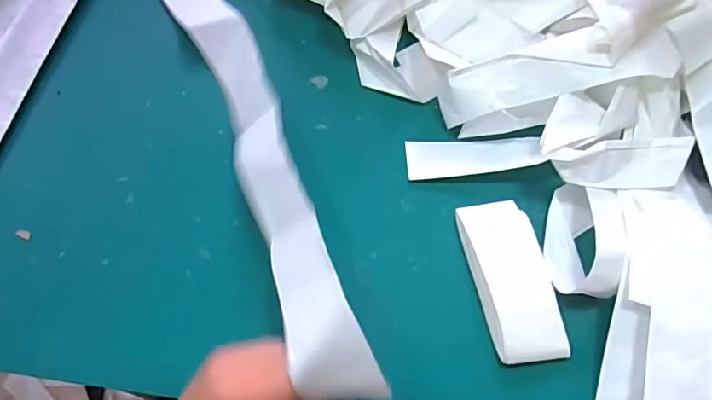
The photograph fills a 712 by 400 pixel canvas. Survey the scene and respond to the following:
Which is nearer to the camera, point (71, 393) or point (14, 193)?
point (14, 193)

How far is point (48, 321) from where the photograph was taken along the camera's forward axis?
339 mm

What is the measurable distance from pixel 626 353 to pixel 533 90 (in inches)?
8.04

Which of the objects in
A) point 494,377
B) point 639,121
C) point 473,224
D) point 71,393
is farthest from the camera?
point 71,393

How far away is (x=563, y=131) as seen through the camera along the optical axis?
1.276 feet

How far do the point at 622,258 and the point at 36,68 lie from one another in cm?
48.9

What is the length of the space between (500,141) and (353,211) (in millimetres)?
137

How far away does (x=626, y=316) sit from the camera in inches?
13.72

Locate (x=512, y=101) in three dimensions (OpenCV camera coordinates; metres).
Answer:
(0.124, -0.078, 0.405)

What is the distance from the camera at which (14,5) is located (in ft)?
1.468

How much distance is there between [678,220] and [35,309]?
1.553 feet

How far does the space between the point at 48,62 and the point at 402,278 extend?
0.353m

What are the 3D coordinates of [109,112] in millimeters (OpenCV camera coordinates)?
(-208, -74, 424)

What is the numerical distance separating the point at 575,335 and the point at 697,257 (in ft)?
0.345

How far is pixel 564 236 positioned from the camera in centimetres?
39.0

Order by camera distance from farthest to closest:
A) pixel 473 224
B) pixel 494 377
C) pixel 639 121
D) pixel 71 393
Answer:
pixel 71 393, pixel 639 121, pixel 473 224, pixel 494 377

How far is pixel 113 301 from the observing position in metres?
0.350

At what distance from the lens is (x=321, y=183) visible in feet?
1.319

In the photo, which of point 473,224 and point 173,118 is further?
point 173,118

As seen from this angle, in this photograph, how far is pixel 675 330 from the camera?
1.113 ft

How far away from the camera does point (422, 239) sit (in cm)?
38.9

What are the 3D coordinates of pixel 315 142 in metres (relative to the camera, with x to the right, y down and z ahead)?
(-0.034, -0.048, 0.416)

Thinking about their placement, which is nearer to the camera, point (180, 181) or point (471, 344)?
point (471, 344)
